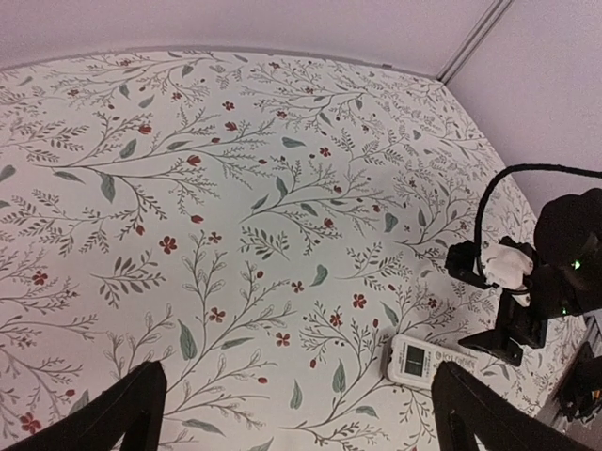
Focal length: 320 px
the remote at (414, 363) depth: 11.1 inches.
front-most of the spot at (52, 365), the spot at (222, 92): The spot at (52, 365).
d(the spot at (460, 295), the remote at (414, 363)): 5.7 inches.
the spot at (408, 102) depth: 23.2 inches.
greater camera distance (the spot at (389, 407), the spot at (491, 54)): The spot at (491, 54).
sensor-to-spot at (333, 26) distance: 21.0 inches.
estimated depth of the spot at (460, 295): 14.9 inches.
